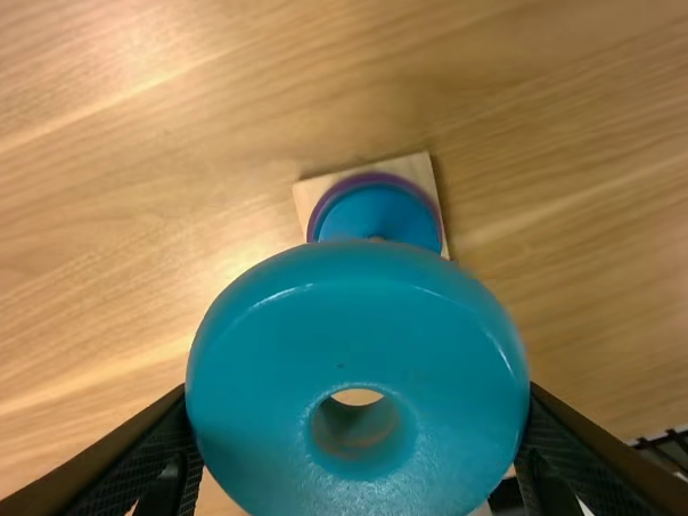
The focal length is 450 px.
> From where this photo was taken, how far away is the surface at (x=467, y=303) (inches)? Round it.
Around 3 in.
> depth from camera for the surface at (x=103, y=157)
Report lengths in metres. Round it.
Roughly 0.28 m from the viewpoint.
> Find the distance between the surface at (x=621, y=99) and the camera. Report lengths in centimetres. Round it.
Looks like 26 cm.
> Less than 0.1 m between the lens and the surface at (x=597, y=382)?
No.
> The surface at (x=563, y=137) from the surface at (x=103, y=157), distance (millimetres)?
Roughly 289 mm in a straight line.
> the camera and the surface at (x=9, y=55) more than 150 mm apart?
Yes.
